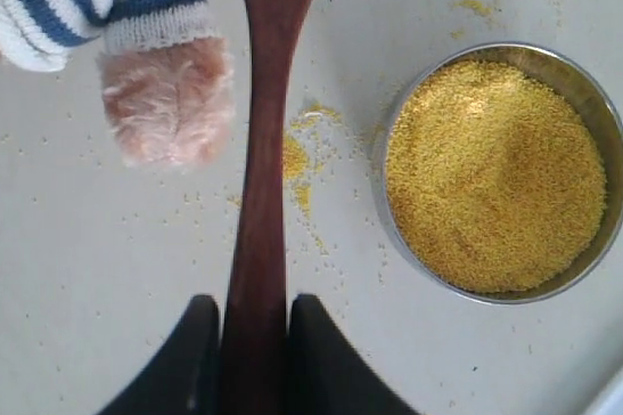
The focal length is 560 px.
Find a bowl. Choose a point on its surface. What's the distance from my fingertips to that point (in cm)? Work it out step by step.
Where the fingertips would meet: pixel (253, 336), depth ≈ 12.0 cm
Bowl: pixel (548, 67), depth ≈ 31.5 cm
Ahead = object depth − fingertip depth = 31.5 − 12.0 = 19.5 cm
Right of the fingertips ≈ 16.3 cm
Down from the fingertips ≈ -9.8 cm
Straight-line distance = √(ahead² + right² + down²) = √(19.5² + 16.3² + (-9.8)²) = 27.2 cm
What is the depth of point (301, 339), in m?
0.097
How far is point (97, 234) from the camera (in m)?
0.341
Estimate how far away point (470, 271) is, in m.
0.311
